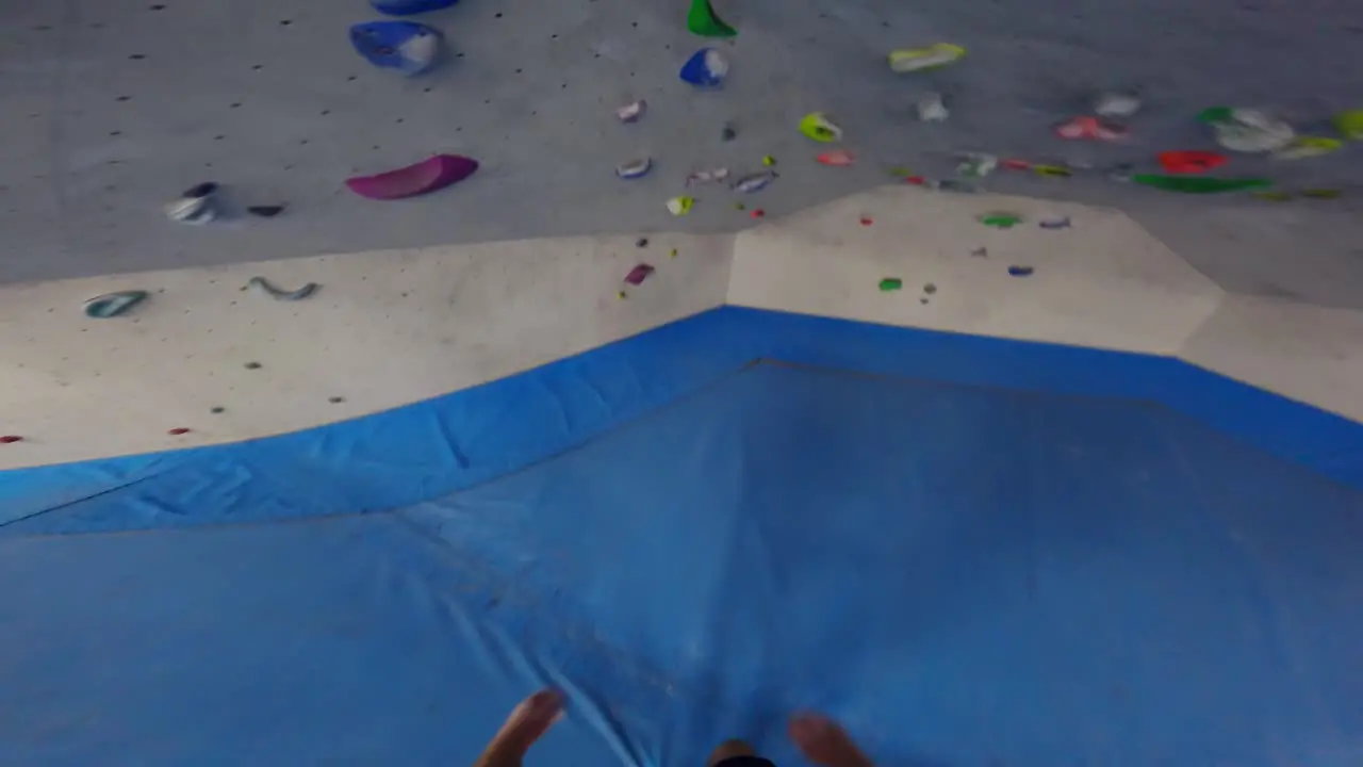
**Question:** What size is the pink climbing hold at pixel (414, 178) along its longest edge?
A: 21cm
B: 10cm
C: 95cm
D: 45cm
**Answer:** D

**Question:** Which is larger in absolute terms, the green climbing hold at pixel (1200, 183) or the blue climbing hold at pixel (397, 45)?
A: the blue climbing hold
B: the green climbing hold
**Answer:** B

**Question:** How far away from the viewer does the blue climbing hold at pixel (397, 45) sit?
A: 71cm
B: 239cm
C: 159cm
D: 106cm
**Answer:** B

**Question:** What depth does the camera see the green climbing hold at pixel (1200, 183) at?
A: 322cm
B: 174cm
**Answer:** A

